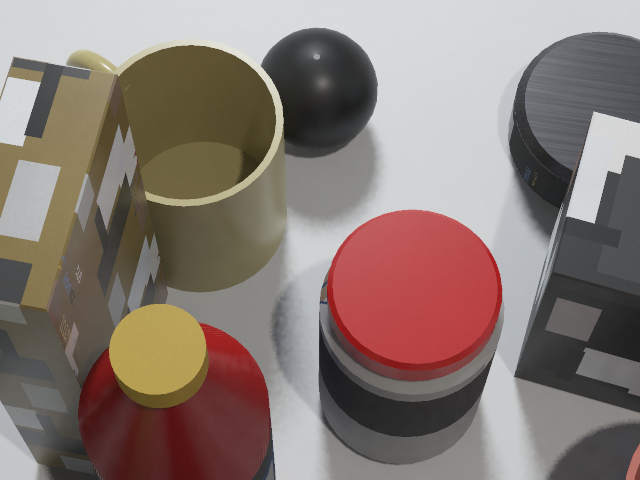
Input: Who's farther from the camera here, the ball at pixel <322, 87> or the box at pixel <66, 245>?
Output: The ball
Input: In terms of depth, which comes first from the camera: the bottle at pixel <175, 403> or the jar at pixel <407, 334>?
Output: The bottle
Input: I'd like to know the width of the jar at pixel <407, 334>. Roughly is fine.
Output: ~7 cm
